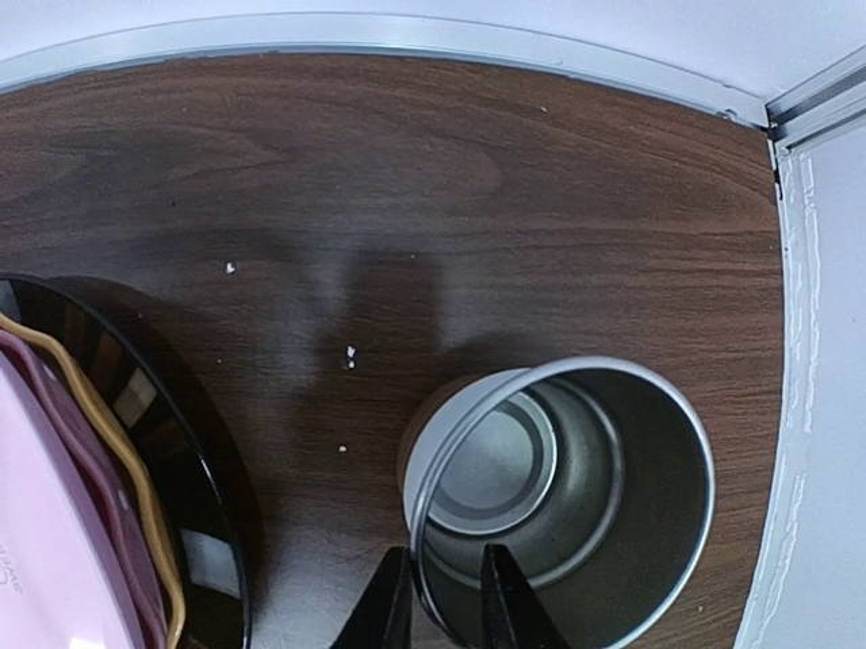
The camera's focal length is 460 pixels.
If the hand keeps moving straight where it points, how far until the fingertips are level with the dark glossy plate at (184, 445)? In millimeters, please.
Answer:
44
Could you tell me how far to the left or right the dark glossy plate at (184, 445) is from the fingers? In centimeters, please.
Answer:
left 8.8
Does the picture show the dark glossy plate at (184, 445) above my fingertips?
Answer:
yes
